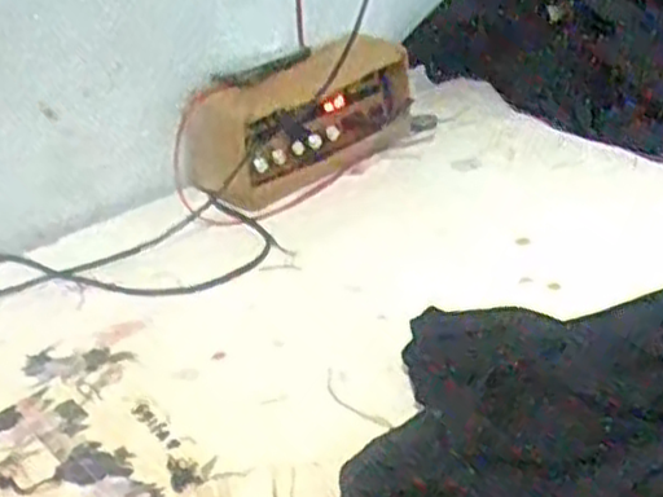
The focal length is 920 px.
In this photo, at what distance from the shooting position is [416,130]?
0.772 meters

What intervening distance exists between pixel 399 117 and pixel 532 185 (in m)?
0.146

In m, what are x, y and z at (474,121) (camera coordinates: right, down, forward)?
(0.121, -0.108, 0.780)

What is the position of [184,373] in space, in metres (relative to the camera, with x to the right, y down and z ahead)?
(-0.085, 0.072, 0.536)

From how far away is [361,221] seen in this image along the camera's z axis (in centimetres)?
65.9

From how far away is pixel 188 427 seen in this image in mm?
494

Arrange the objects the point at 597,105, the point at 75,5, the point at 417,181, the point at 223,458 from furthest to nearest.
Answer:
the point at 597,105
the point at 417,181
the point at 75,5
the point at 223,458

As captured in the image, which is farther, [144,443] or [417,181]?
[417,181]

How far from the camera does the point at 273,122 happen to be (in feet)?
2.252

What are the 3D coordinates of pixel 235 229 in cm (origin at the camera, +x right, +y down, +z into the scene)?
(-7.0, -1.4, 66.9)

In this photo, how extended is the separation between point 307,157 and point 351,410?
0.916 ft

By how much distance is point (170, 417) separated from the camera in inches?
19.72

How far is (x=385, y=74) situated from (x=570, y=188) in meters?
0.187

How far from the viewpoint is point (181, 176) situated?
0.706 metres

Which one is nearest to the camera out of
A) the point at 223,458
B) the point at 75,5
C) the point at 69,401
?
the point at 223,458

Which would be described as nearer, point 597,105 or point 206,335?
point 206,335

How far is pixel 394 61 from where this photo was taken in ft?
2.501

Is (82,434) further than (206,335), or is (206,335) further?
(206,335)

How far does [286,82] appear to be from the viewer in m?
0.691

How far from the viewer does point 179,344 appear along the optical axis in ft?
1.851

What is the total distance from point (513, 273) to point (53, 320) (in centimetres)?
29.4

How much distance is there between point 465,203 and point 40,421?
325 mm

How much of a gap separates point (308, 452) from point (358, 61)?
0.368 m
